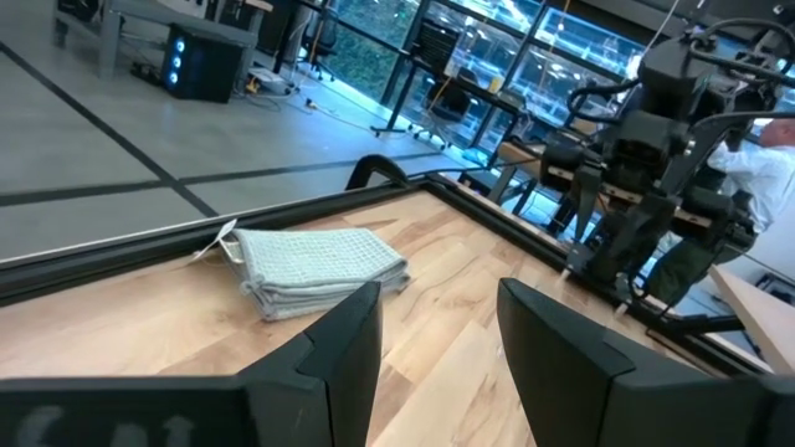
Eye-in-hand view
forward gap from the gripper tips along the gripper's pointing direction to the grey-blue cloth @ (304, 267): 0.25 m
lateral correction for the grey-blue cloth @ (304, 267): Left
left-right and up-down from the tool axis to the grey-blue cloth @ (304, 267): Left by 0.10 m, then down by 0.11 m
